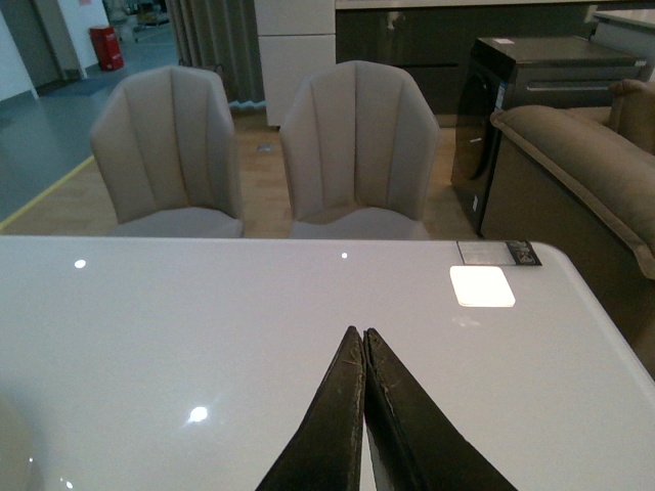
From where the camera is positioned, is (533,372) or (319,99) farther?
(319,99)

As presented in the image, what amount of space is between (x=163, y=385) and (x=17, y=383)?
18.6cm

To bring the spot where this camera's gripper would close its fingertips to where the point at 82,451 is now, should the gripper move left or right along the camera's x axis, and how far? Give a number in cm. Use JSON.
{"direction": "left", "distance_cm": 27.3}

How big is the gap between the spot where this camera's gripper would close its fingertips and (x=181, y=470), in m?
0.412

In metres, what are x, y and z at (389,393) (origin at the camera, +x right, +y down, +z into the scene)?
(0.012, 0.027, 0.076)

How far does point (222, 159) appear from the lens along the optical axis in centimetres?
112.2

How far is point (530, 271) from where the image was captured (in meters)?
0.692

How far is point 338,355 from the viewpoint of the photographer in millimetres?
87

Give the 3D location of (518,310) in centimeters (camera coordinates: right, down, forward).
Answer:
(29.0, 9.2, 61.7)

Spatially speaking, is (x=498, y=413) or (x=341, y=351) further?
(x=498, y=413)

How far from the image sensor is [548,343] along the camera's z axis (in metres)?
0.567

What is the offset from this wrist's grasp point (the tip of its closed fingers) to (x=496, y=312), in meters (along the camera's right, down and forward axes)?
(0.248, 0.072, 0.515)

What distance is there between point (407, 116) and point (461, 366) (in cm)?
72.8

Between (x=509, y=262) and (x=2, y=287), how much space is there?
34.07 inches

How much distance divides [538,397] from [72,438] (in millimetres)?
547

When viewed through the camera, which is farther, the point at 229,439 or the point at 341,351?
the point at 229,439

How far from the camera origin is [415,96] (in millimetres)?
1051

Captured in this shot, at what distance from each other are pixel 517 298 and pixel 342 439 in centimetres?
64.8

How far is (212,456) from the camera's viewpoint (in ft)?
1.408

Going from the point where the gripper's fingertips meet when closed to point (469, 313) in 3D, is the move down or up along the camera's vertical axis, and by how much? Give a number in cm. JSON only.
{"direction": "down", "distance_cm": 7.3}

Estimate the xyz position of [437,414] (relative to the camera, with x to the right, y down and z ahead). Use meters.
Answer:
(0.019, 0.029, 0.072)

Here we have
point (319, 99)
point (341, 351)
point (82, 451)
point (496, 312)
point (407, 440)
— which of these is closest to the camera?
point (407, 440)

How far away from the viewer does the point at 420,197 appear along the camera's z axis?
111.7 cm

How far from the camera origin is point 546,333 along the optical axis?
580mm

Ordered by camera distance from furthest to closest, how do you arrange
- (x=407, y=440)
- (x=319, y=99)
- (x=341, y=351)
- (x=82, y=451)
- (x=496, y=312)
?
(x=319, y=99) → (x=496, y=312) → (x=82, y=451) → (x=341, y=351) → (x=407, y=440)

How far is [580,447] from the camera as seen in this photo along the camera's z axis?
44.5cm

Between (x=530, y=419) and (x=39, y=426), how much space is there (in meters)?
0.566
